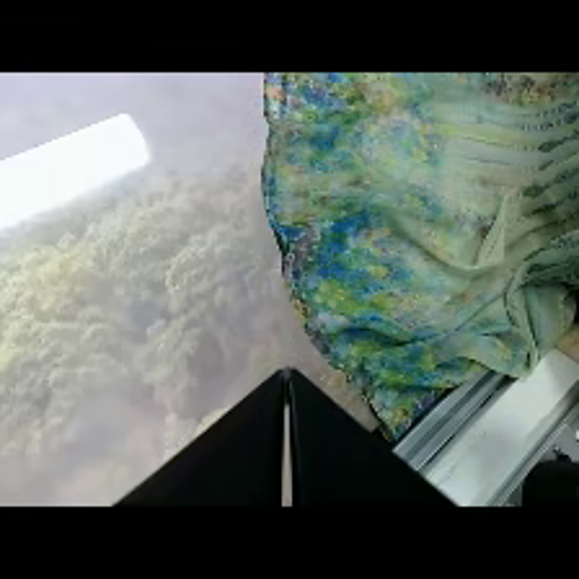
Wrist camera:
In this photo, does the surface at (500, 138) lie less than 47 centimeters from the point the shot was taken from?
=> No
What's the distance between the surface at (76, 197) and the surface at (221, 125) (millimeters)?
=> 175 millimeters
